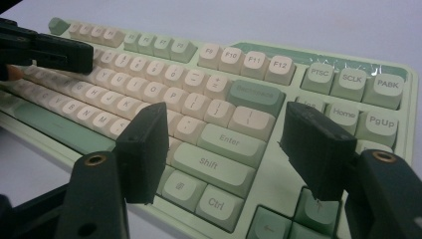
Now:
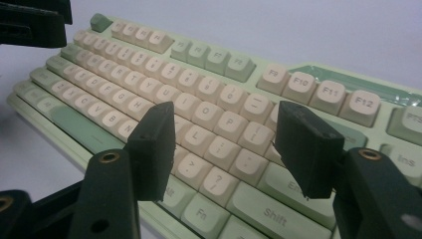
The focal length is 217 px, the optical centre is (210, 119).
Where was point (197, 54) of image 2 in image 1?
[146, 43]
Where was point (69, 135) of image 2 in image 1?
[33, 128]
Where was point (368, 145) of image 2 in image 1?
[287, 100]
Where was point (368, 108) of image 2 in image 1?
[283, 68]
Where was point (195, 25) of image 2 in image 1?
[151, 21]
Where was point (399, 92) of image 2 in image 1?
[312, 55]
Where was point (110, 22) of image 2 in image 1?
[68, 25]
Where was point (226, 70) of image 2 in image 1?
[171, 54]
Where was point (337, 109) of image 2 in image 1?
[262, 74]
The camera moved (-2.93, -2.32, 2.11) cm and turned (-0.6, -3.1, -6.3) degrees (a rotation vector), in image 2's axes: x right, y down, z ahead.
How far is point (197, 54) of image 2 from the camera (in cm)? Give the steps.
In image 1: (146, 43)
Lens distortion: small
Corrected for the turn = (146, 43) rotated by (0.6, 3.1, 6.3) degrees = (167, 36)
Shift in x = 167 − 197 = -30 px
Pixels from centre = 167 − 210 = -43 px
Depth = (focal length × move right − pixels from centre × move ahead) / shift = (217 × (-2.93) − (-43) × 2.11) / (-30) = (-635.81 − (-90.73)) / (-30) = -545.08 / (-30) = 18.2 cm
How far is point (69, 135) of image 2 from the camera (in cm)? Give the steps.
In image 1: (33, 128)
Lens distortion: small
Corrected for the turn = (33, 128) rotated by (0.6, 3.1, 6.3) degrees = (52, 107)
Shift in y = 107 − 135 = -28 px
Pixels from centre = 107 − 119 = -12 px
Depth = (focal length × move down − pixels from centre × move ahead) / shift = (217 × (-2.32) − (-12) × 2.11) / (-28) = (-503.44 − (-25.32)) / (-28) = -478.12 / (-28) = 17.1 cm
